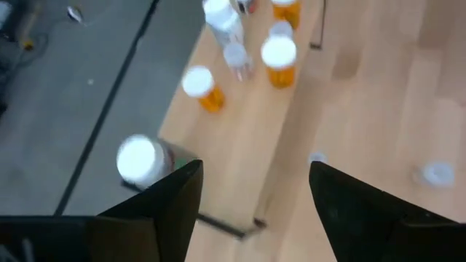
Prompt: Would at least one of these be false in the camera view: 'the cap at (198, 79) is right of the gripper', 'the gripper is left of the cap at (198, 79)'? Return JSON.
Response: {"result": "yes"}

Prompt: Cropping away the lower part of the picture bit by bit, which of the white bottle at (222, 17) or the cap at (198, 79) is the last to remain? Return JSON.
Response: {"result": "the white bottle"}

